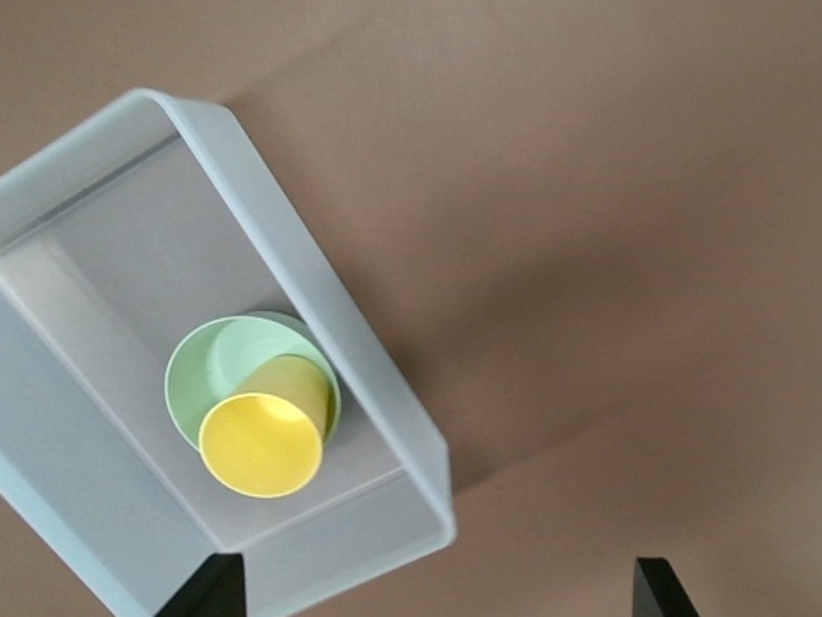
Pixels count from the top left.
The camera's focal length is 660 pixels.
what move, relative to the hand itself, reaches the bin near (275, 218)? 4.7 in to the left, 4.0 in up, 10.0 in forward.
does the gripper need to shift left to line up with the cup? Yep.
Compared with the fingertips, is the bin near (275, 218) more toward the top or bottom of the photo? Top.
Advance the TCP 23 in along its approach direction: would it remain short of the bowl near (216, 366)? Nope.
